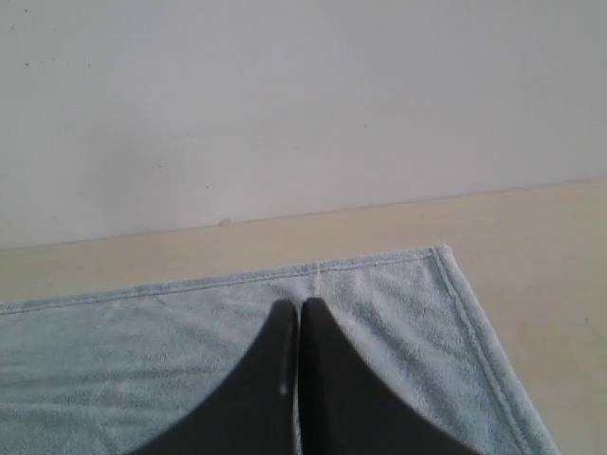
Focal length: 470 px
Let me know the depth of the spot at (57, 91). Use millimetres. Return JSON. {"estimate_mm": 653}
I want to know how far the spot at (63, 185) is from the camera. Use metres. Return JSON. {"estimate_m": 0.721}
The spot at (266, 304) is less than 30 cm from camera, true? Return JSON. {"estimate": false}
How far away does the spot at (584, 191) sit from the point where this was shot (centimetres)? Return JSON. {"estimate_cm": 62.1}
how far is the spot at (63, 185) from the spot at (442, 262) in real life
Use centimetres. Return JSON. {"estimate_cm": 56.7}
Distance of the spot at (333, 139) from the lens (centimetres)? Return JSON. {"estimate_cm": 65.1}
